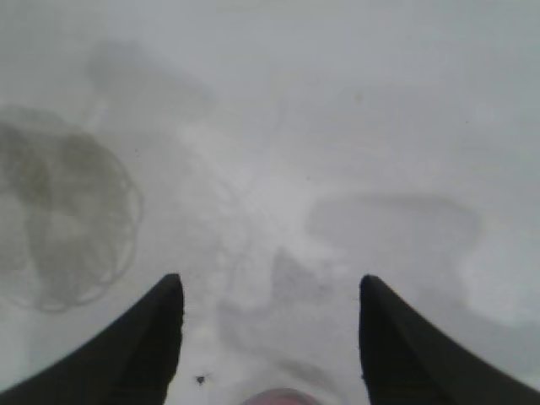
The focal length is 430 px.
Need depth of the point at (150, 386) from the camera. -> The z-distance from the camera to the point at (150, 386) is 0.094 m.
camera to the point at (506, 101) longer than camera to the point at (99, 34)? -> no
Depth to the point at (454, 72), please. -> The image puts the point at (454, 72) at a depth of 0.231 m.
